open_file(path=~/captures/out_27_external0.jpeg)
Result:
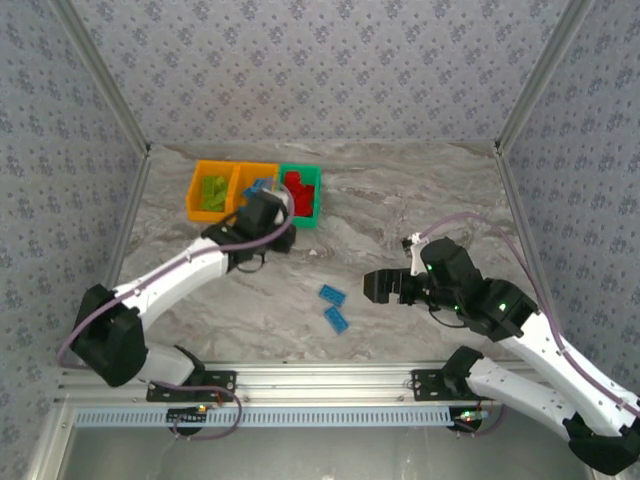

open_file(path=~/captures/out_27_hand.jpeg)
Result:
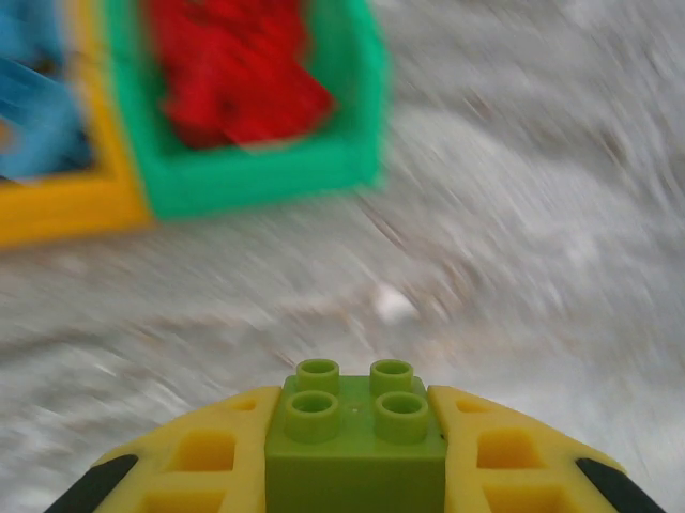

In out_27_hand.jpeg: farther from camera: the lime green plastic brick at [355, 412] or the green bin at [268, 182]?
The green bin
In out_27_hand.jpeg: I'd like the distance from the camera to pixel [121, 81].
0.173 m
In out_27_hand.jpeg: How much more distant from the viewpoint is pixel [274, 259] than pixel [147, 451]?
0.179 m
